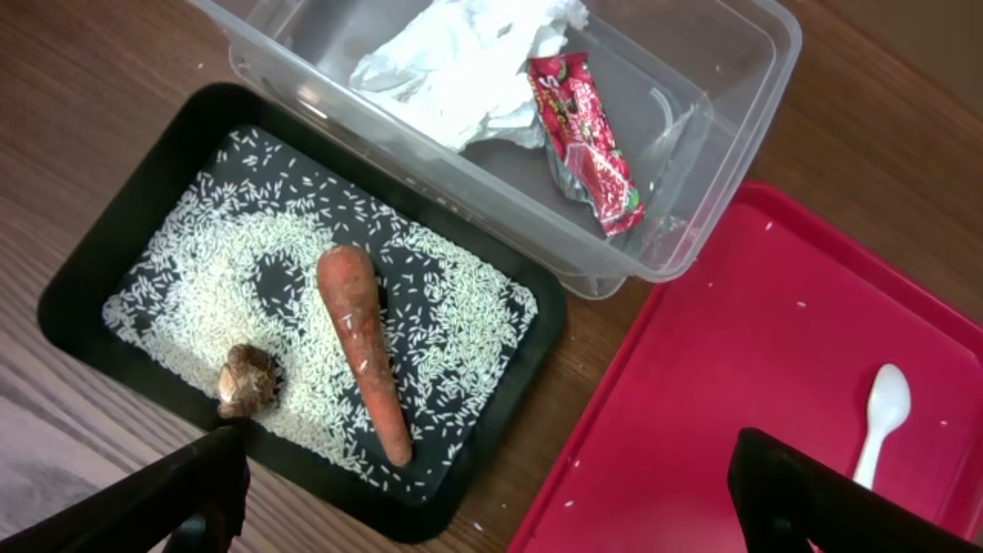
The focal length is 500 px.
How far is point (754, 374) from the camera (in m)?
0.368
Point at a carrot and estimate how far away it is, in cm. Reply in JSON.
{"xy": [346, 277], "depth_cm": 30.5}
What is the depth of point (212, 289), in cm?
32.7
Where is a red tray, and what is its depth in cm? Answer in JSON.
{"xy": [762, 340], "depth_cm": 37.1}
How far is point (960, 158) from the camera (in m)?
0.415
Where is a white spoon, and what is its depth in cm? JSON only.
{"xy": [888, 404], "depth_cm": 37.0}
